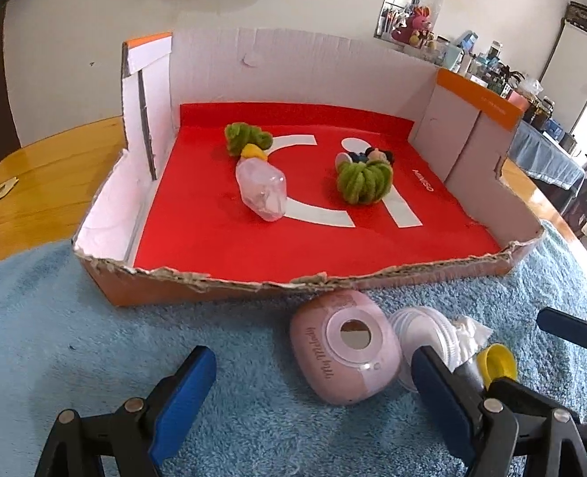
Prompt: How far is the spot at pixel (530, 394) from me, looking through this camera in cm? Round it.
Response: 7

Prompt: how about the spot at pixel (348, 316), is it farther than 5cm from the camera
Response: Yes.

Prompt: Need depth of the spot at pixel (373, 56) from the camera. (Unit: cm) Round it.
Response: 23

